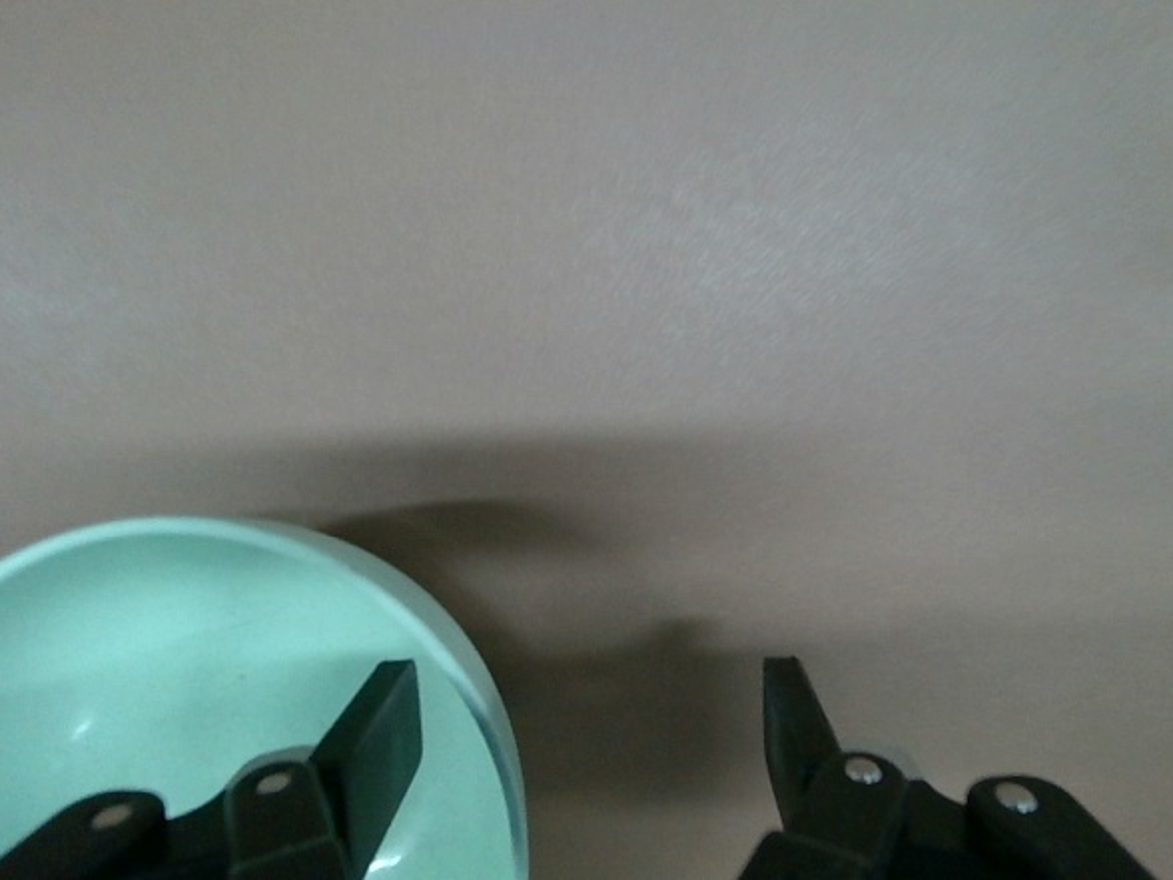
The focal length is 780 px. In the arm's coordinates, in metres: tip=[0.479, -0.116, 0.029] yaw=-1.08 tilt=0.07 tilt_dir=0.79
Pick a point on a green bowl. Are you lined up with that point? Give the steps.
Green bowl: at (182, 663)
Going straight down, the gripper lands at: (601, 636)
Error right in the image: about -0.105 m
Error up in the image: about -0.006 m
Image right, in the arm's axes = (cos(yaw), sin(yaw)) = (cos(-1.08), sin(-1.08)) = (0.471, -0.882)
Image up, in the arm's axes = (-sin(yaw), cos(yaw)) = (0.882, 0.471)
Move = error right * image right + error up * image up = -0.105 * (0.471, -0.882) + (-0.006) * (0.882, 0.471) = (-0.055, 0.090) m
Target = tip + move = (0.479, -0.116) + (-0.055, 0.090) = (0.424, -0.026) m
Length of the move = sqrt((-0.055)^2 + 0.090^2) = 0.105 m
Lined up (within 0.02 m)? 0.105 >= 0.02, so no
